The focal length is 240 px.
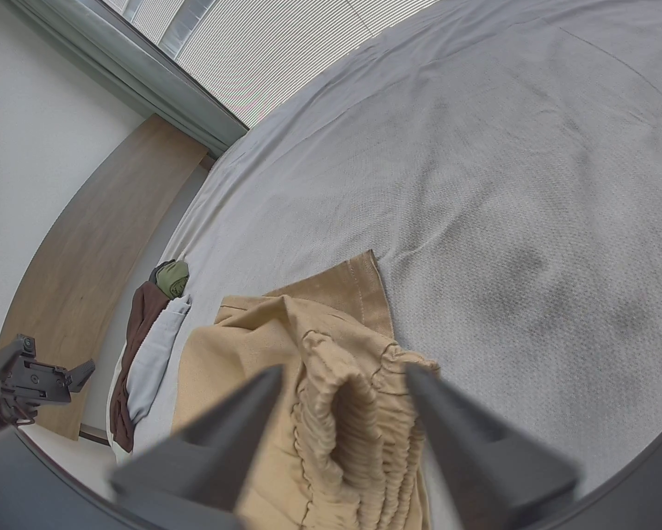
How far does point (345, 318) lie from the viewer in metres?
0.154

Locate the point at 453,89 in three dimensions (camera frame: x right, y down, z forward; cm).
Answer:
(13.7, -19.4, 20.5)

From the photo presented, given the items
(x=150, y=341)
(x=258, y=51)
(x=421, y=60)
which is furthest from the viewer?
(x=258, y=51)

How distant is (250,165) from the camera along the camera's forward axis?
1.886 ft

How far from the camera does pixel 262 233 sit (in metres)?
0.341

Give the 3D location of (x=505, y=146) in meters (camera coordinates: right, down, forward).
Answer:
(0.129, -0.085, 0.137)

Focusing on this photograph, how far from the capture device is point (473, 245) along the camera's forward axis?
129 millimetres

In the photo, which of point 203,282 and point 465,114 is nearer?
point 465,114

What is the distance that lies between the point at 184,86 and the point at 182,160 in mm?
384

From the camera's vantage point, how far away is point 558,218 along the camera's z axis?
0.096 m

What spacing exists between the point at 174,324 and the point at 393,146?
1.545 ft

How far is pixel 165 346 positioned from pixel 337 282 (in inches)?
16.01

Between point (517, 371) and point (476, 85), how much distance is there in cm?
26.6

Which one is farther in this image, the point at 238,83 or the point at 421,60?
the point at 238,83

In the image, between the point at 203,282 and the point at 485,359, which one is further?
the point at 203,282

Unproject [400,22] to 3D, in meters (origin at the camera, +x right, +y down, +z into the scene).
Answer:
(0.232, -0.819, 0.554)

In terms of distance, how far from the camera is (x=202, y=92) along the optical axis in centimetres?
97.5

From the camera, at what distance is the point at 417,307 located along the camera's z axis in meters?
0.138

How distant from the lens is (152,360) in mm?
392

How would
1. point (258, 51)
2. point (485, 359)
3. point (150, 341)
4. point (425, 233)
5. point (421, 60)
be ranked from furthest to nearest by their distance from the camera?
point (258, 51) → point (150, 341) → point (421, 60) → point (425, 233) → point (485, 359)

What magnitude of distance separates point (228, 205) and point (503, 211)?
0.564 m

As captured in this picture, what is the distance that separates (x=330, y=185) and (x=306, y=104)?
0.434 m

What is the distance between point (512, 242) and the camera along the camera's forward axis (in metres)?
0.111
